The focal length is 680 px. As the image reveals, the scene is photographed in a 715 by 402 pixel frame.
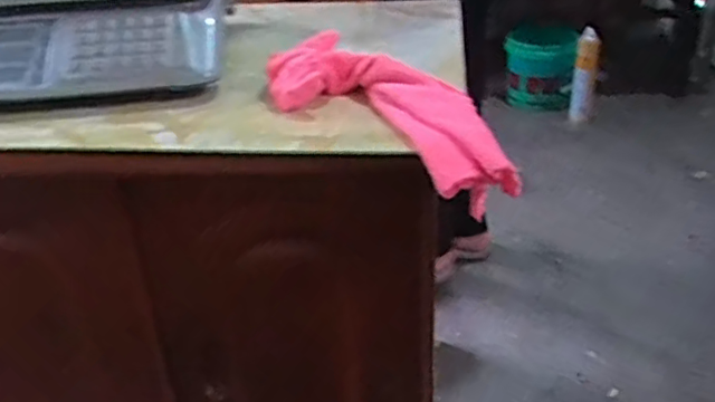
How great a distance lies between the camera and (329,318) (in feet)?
2.81

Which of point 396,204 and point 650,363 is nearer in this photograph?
point 396,204

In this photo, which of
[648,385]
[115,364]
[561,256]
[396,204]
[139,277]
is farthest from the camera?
[561,256]

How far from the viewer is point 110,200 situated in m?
0.75

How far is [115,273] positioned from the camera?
82.5cm

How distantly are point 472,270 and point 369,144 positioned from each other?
1.40 meters

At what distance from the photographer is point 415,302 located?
83.1 cm

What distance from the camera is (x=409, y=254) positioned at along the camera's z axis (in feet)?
2.53

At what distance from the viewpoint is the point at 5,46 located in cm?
76.1

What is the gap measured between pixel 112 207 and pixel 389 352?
391mm

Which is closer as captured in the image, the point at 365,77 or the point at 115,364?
the point at 365,77

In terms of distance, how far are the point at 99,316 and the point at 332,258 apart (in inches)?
12.67

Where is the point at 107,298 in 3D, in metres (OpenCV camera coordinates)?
(-0.314, 0.123, 0.853)

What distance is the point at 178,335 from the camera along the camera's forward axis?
34.03 inches

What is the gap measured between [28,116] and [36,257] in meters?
0.18

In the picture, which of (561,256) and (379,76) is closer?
(379,76)

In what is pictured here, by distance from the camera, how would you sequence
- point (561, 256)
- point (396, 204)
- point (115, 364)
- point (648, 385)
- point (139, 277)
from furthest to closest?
point (561, 256)
point (648, 385)
point (115, 364)
point (139, 277)
point (396, 204)

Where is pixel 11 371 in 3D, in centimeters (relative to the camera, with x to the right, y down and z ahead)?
(-47.2, 23.3, 92.5)

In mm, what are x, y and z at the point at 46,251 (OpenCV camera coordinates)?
(-378, 62, 823)

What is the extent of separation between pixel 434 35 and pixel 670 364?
1007 millimetres

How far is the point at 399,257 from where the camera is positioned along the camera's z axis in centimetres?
77.9

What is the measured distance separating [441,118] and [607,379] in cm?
113.3

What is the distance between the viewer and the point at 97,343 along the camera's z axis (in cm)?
89.1
